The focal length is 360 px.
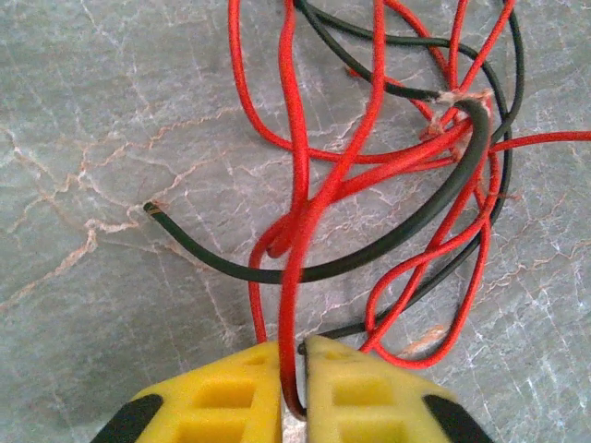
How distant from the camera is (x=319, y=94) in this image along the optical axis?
5.32 inches

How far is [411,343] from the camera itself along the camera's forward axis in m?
0.14

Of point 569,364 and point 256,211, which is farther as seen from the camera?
point 569,364

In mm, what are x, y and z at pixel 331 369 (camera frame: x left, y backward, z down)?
(-8, -73, 30)

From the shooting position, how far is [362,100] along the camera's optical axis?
0.463ft

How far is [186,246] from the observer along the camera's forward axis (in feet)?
0.35

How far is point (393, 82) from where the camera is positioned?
0.14 meters

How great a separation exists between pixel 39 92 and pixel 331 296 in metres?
0.11

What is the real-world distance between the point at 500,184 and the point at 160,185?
0.14m

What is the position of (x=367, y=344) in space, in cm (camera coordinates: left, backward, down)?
(-2.8, -13.2, 4.5)

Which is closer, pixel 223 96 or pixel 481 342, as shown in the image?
pixel 223 96

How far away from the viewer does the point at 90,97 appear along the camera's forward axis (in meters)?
0.11

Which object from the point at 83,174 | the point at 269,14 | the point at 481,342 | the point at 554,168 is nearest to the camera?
the point at 83,174

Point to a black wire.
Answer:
[368,259]

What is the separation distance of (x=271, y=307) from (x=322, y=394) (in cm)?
6.2

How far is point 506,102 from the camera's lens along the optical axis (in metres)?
0.17

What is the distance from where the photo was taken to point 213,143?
0.12 metres

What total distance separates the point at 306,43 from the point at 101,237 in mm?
99
